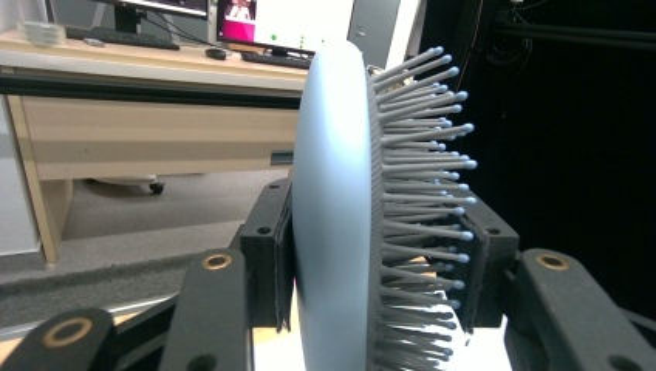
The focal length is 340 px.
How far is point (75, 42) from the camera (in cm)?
104.4
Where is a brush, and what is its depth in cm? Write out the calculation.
Location: (395, 274)
Edges: (293, 206), (463, 206)
Span in the image = 463 - 293 = 170 px
Physical span: about 4.3 cm
Depth = focal length * physical span / span in the image = 340 * 4.3 / 170 = 8.6 cm
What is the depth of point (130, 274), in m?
1.211
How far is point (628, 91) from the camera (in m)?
0.913
